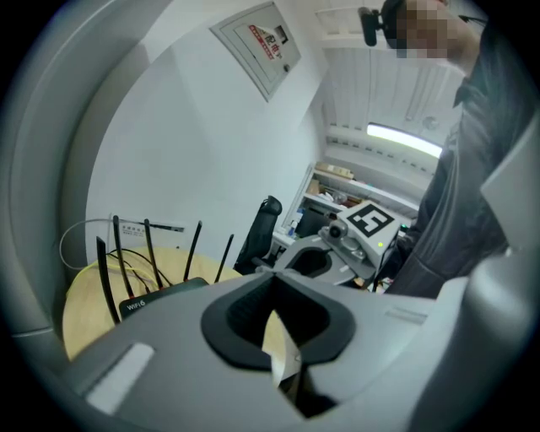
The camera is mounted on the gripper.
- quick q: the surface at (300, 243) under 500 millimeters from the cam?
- yes
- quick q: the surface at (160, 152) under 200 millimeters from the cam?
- no
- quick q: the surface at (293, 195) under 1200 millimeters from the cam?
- no
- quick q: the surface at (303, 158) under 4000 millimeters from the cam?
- yes
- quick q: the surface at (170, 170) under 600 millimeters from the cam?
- yes
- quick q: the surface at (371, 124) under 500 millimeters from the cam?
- no
